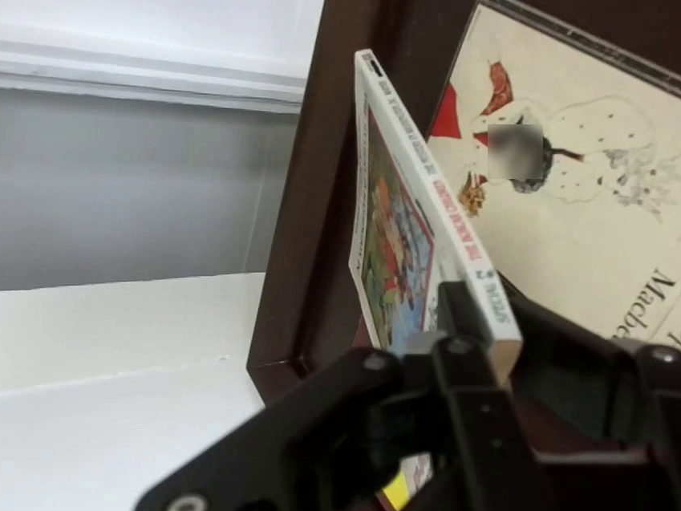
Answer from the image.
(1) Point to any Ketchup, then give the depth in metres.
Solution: I can't spot any Ketchup.
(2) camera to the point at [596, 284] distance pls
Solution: 0.22 m or so.
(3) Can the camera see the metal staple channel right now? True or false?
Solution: False.
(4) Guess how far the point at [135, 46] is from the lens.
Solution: It's about 1.27 m away.
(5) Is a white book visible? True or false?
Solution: True.
